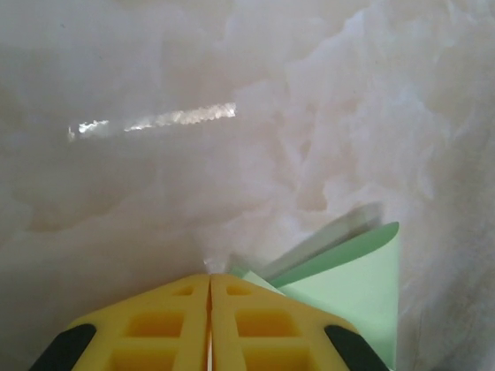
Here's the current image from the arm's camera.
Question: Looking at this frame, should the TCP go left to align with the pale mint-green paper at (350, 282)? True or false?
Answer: False.

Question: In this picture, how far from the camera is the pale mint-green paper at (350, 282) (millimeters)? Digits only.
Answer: 117

